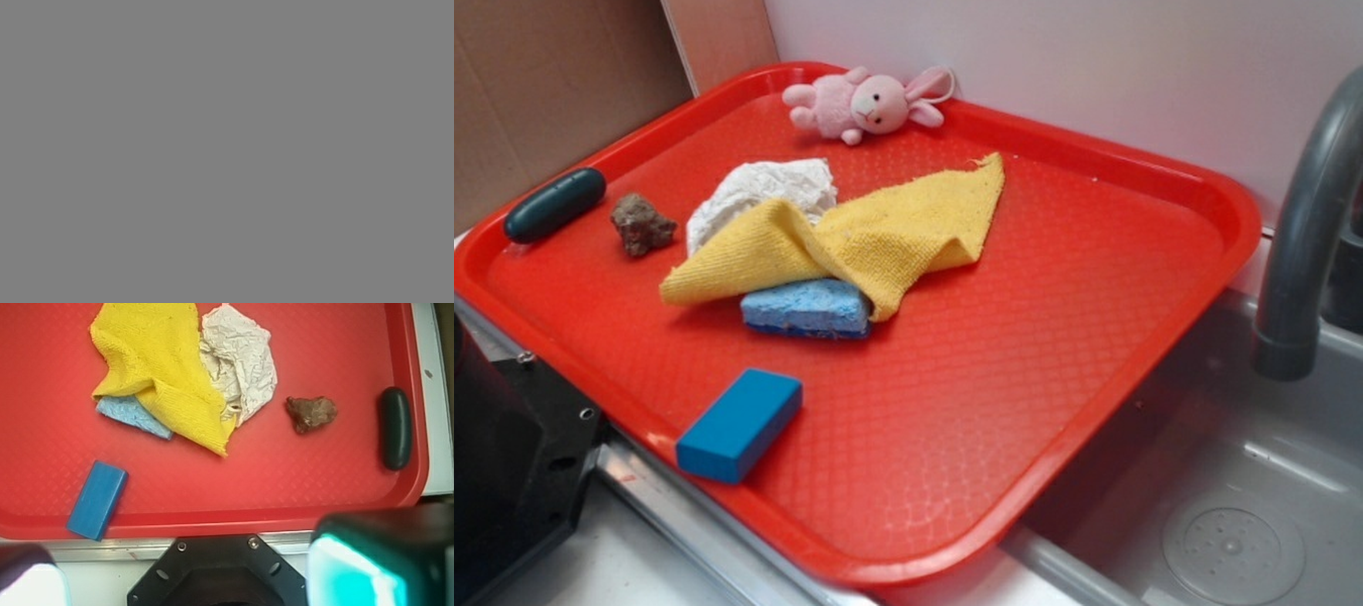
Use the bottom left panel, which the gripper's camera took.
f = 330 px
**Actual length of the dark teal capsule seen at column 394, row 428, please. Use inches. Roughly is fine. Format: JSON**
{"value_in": 3}

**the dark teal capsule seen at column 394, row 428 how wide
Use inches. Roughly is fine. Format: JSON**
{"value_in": 1}

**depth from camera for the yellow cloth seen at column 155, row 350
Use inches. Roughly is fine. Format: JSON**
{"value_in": 12}

